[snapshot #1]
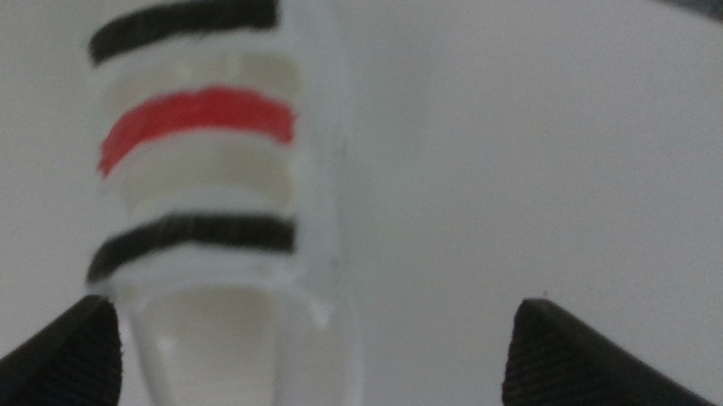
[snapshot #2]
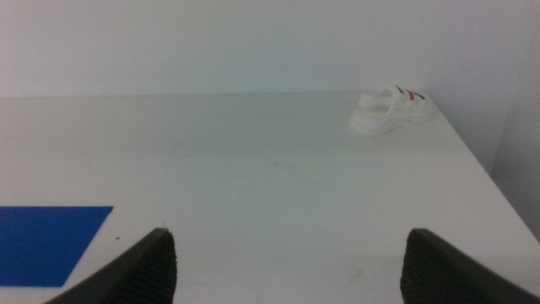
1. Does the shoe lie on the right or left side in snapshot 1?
Left
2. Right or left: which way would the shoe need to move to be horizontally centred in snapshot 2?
Left
